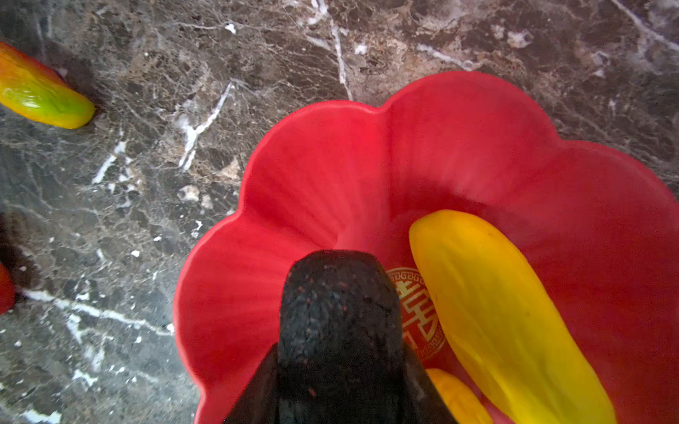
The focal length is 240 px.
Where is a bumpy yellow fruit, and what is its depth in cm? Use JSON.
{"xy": [512, 343], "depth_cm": 10.8}
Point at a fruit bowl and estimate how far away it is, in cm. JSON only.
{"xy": [352, 168], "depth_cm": 14.5}
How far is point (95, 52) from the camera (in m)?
0.189
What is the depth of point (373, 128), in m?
0.130
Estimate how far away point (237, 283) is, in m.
0.140
